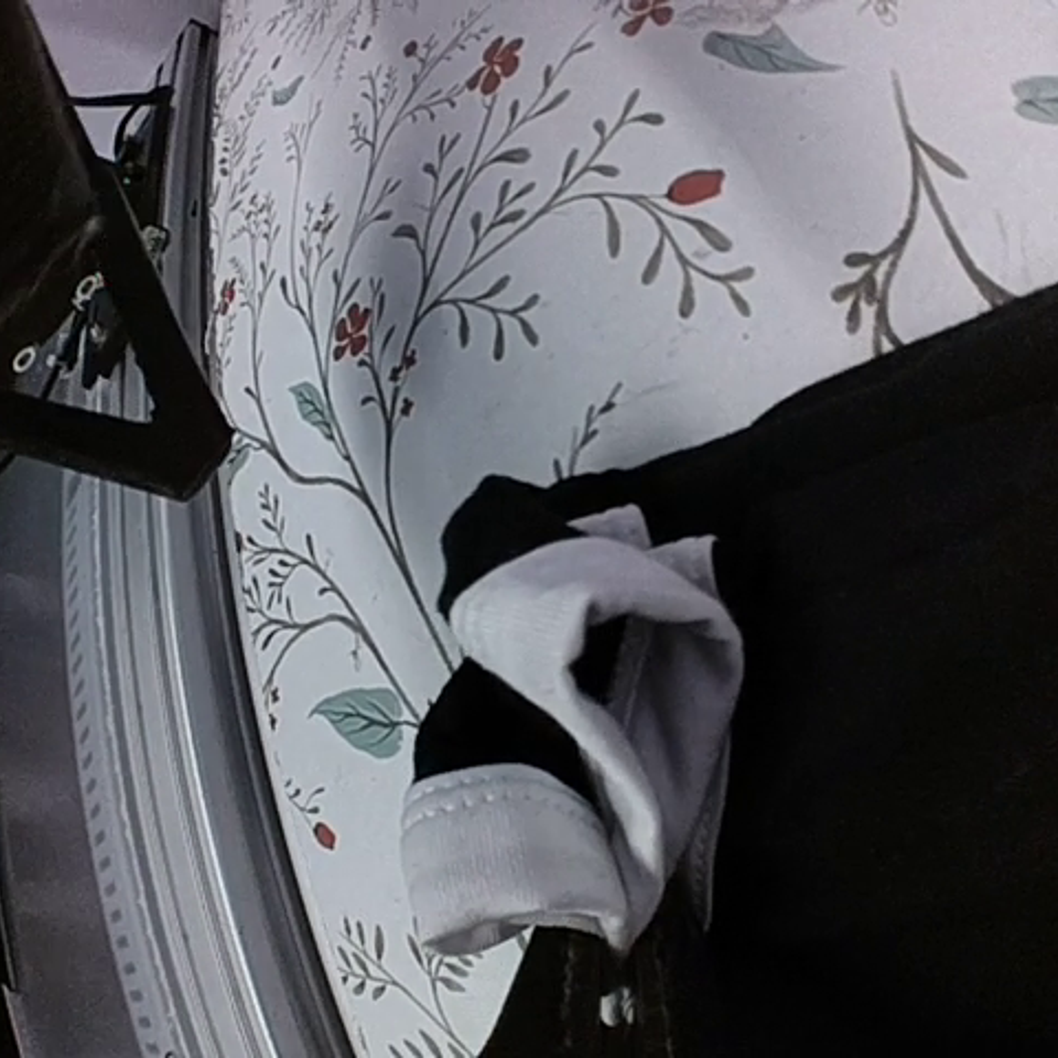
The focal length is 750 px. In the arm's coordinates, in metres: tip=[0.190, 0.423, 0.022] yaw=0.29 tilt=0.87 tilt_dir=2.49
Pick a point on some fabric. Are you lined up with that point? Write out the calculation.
Fabric: pixel (1015, 816)
Spot straight below the gripper: (619, 906)
Error right in the picture ~ 0.051 m
Error up in the picture ~ 0.012 m
Picture right, in the arm's axes = (cos(yaw), sin(yaw)) = (cos(0.29), sin(0.29)) = (0.958, 0.286)
Picture up, in the arm's axes = (-sin(yaw), cos(yaw)) = (-0.286, 0.958)
Move = error right * picture right + error up * picture up = 0.051 * (0.958, 0.286) + 0.012 * (-0.286, 0.958) = (0.045, 0.026) m
New position = tip + move = (0.190, 0.423) + (0.045, 0.026) = (0.235, 0.449) m
Length of the move = sqrt(0.045**2 + 0.026**2) = 0.052 m
Lined up (within 0.02 m)? 0.052 >= 0.02, so no
